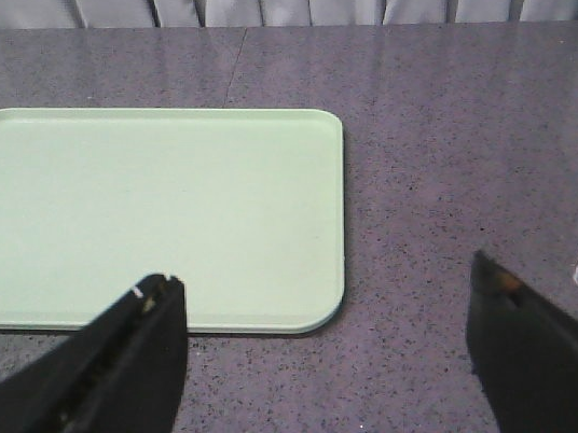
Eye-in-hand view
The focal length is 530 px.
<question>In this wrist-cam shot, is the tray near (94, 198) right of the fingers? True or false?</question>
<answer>False</answer>
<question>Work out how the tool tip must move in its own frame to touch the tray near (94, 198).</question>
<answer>Left 19.1 cm / down 11.8 cm / forward 31.6 cm</answer>
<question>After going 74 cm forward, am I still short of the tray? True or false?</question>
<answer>False</answer>
